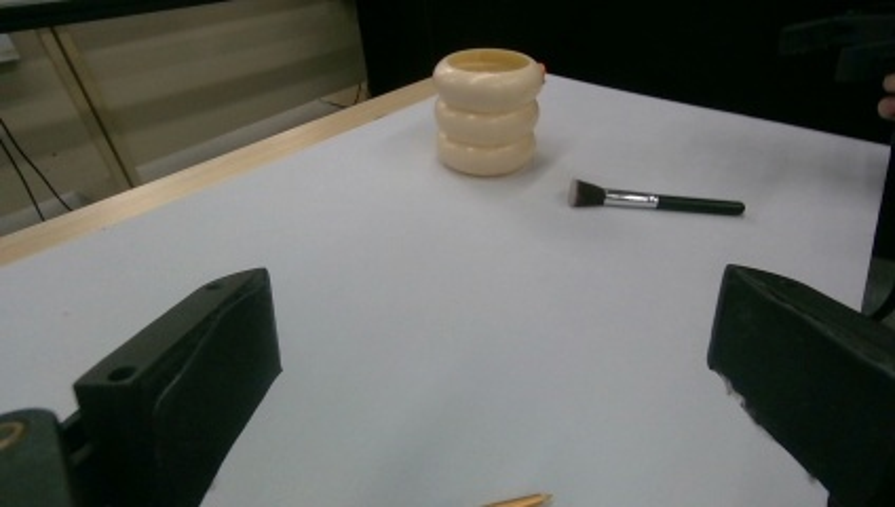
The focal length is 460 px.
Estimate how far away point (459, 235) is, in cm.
37.6
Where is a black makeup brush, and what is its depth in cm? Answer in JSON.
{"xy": [587, 195], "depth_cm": 40.4}
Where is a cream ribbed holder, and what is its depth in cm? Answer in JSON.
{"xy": [488, 79], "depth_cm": 39.4}
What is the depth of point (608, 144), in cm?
51.2
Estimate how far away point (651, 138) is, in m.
0.524
